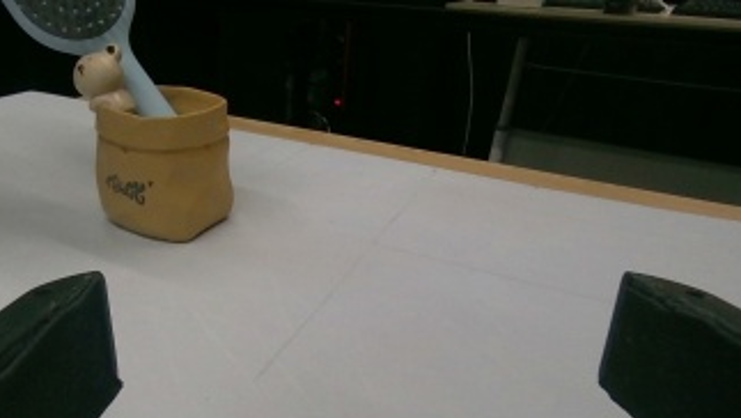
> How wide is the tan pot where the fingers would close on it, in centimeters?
7.7
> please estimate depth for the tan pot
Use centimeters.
27.6
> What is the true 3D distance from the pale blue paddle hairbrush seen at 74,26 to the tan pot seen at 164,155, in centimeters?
9.0
